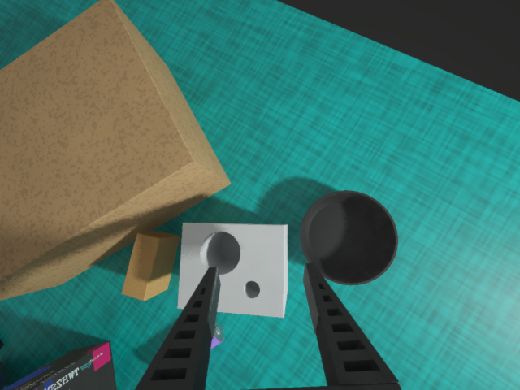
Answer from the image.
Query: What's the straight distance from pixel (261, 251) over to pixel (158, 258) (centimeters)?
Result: 10 centimeters
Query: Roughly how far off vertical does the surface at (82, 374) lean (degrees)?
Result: 0°
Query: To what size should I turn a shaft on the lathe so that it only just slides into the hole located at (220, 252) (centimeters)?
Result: 3 centimeters
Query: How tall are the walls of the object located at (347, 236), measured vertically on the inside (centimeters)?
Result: 2 centimeters
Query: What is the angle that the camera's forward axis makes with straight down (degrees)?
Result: 12°
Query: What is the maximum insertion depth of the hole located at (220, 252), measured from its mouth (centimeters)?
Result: 5 centimeters
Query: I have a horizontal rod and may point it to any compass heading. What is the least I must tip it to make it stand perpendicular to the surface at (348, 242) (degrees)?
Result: 90°
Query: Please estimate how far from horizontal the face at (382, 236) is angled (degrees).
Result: 60°
